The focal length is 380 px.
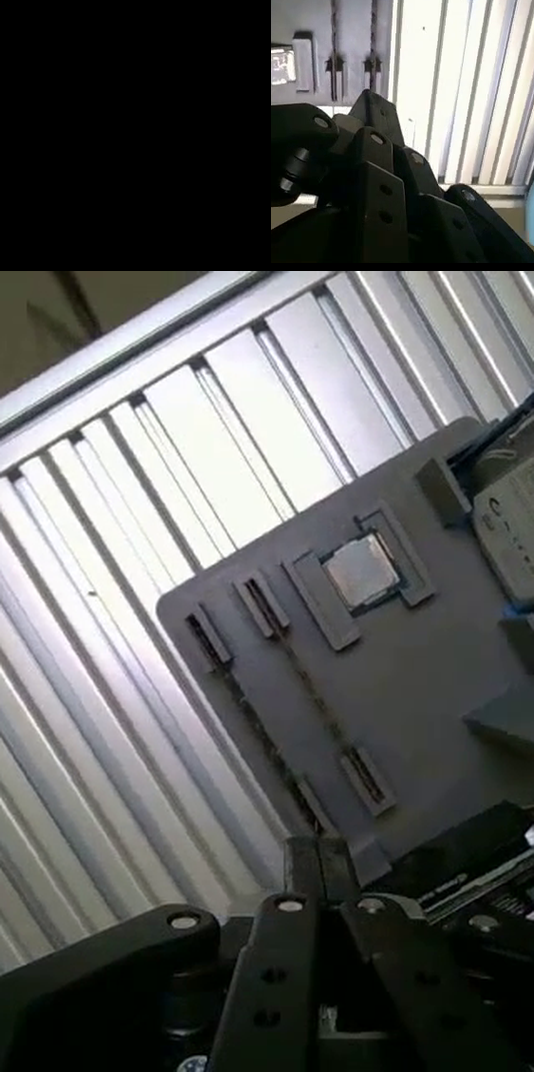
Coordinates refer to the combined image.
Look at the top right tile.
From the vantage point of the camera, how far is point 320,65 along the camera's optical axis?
13.78 inches

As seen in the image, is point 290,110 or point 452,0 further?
point 452,0

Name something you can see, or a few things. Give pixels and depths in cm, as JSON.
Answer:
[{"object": "ram", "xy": [333, 19], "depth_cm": 33.0}]

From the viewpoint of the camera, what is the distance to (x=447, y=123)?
409 millimetres

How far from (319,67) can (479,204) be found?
26.9cm

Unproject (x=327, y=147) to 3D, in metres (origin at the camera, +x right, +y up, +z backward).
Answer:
(-0.022, -0.005, -0.107)

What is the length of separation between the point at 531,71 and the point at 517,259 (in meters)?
0.31

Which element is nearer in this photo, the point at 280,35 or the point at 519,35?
the point at 280,35

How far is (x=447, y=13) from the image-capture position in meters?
0.34

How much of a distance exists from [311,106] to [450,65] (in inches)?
10.84

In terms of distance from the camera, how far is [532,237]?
0.46 metres

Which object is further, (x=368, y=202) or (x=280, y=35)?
(x=280, y=35)

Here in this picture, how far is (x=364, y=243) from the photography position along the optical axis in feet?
0.23

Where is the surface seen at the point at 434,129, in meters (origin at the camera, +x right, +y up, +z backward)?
(0.034, 0.002, -0.411)

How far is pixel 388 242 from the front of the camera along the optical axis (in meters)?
0.08

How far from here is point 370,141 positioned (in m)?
0.11

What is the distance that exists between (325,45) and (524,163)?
0.26 metres

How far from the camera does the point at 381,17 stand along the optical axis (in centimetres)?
33.4
